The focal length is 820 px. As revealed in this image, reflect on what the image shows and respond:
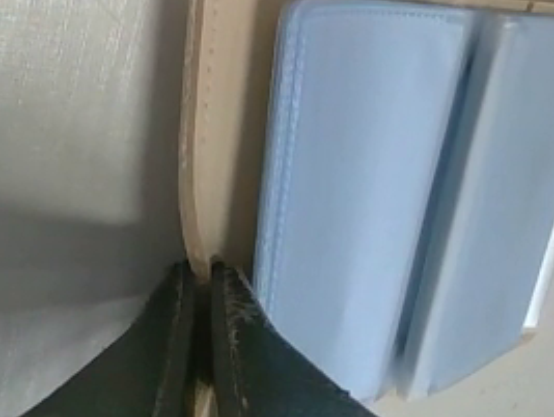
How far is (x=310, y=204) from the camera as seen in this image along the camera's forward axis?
0.150 metres

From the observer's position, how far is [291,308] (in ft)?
0.517

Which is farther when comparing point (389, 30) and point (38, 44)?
point (389, 30)

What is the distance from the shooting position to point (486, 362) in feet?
0.747

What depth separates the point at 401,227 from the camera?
173mm

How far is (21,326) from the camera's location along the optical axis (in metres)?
0.130

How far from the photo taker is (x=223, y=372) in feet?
0.313

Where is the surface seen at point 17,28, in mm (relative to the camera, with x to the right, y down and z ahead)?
(-36, -25, 111)

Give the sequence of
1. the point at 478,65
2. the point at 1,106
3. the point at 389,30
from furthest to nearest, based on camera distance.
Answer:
1. the point at 478,65
2. the point at 389,30
3. the point at 1,106

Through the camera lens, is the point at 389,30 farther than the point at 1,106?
Yes

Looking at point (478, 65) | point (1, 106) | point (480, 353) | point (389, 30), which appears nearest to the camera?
point (1, 106)

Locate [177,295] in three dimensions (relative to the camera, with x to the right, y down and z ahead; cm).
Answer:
(-1.5, 1.3, 12.5)

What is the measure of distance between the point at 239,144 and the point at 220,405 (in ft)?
0.208

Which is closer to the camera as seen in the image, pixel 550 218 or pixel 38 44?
pixel 38 44

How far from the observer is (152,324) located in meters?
0.111

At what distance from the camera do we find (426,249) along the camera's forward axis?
0.188 m

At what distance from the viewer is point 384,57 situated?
149mm

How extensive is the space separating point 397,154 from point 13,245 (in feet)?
0.253

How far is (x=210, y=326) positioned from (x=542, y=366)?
0.188 meters

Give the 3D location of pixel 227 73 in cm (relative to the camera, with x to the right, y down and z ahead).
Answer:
(-0.8, -2.2, 13.3)

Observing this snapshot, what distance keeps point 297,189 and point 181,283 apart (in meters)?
0.028

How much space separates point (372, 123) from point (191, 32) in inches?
1.62

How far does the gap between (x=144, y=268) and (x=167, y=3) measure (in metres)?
0.047
